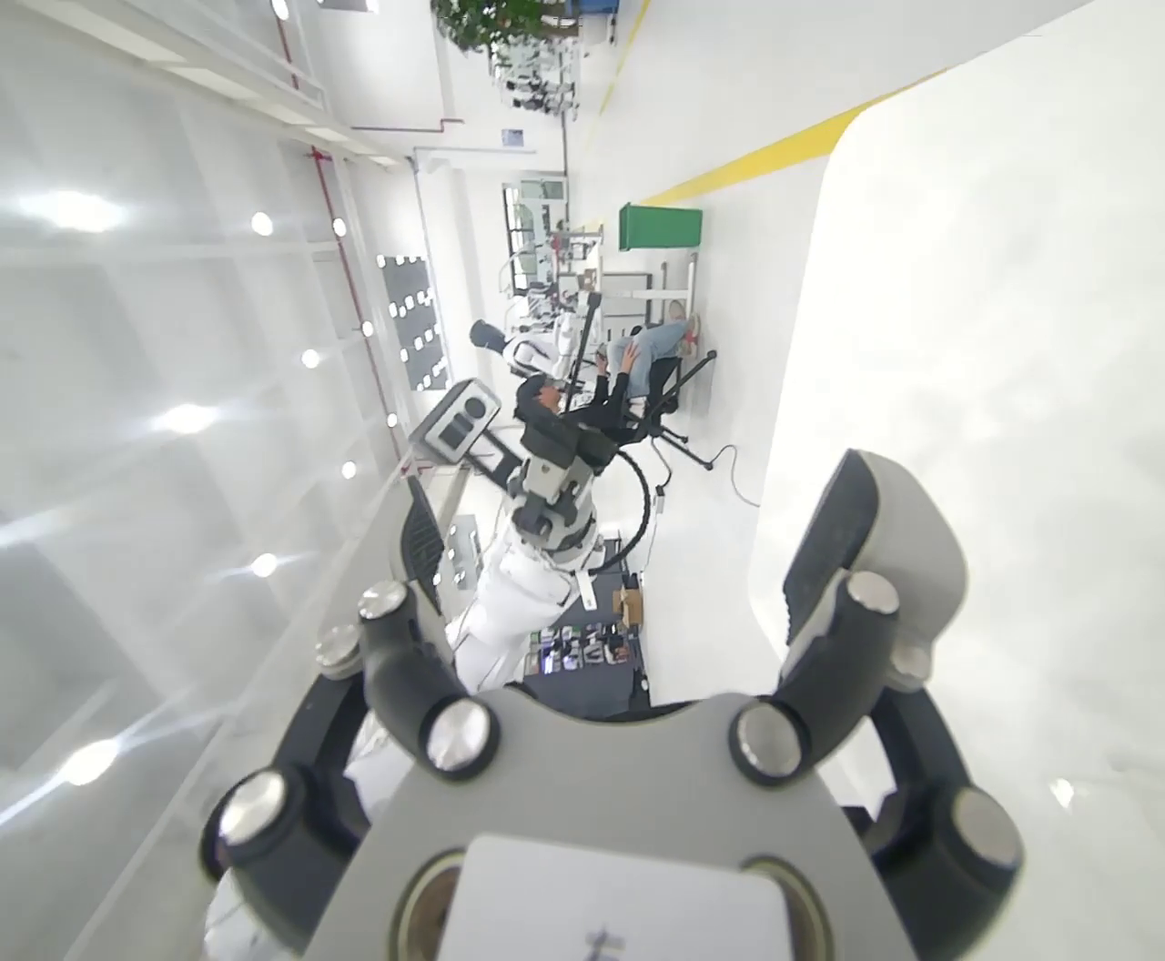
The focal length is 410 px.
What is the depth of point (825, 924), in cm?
4.3
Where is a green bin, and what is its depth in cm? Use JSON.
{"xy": [644, 228], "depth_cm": 235.0}
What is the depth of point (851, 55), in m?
1.202
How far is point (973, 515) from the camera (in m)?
0.270
